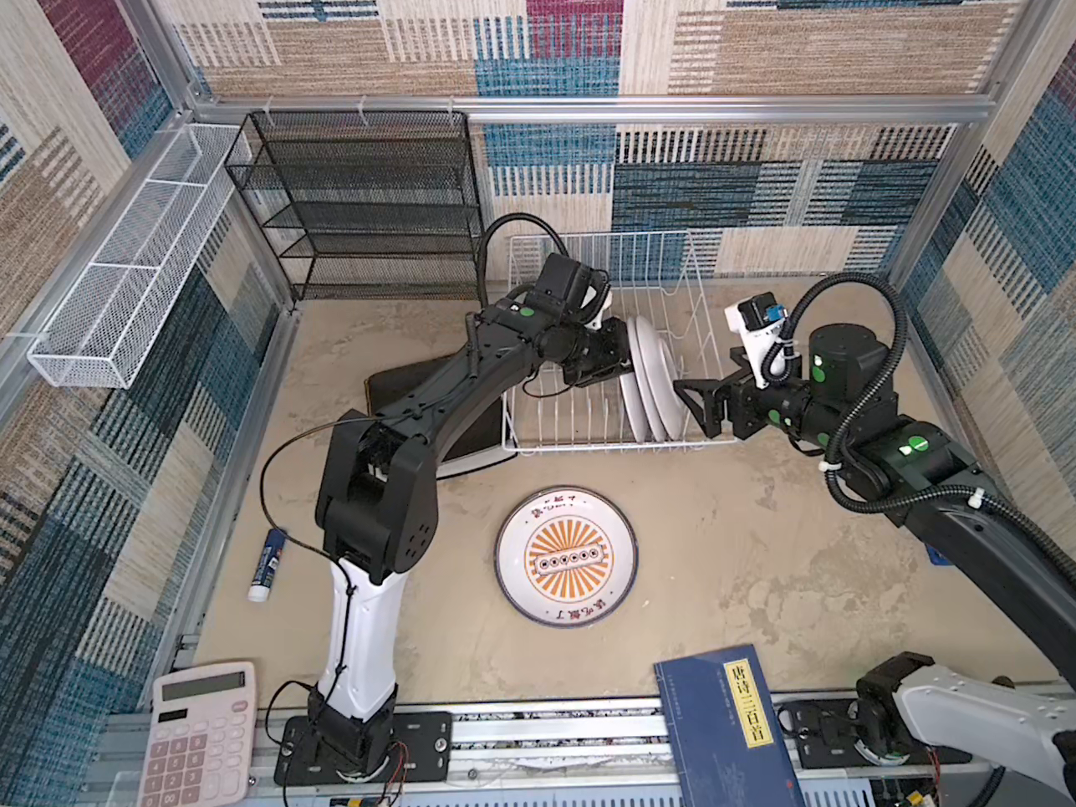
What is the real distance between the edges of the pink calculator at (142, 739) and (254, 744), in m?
0.132
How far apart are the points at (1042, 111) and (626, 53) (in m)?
0.578
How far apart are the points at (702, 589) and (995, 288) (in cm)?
64.7
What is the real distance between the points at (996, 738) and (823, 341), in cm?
36.4
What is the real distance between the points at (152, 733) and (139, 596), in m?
0.173
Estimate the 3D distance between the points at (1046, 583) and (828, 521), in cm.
48.5
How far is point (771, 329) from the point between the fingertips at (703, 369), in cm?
13.5
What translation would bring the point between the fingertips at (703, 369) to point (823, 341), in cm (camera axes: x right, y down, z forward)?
7.0, -3.1, -18.1
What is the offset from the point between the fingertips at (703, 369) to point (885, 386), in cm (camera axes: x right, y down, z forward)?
11.7, 0.8, -20.0
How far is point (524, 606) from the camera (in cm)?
83.1
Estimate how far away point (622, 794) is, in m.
0.723
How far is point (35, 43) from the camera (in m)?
0.682
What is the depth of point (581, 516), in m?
0.915
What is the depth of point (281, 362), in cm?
115.7
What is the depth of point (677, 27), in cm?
88.5
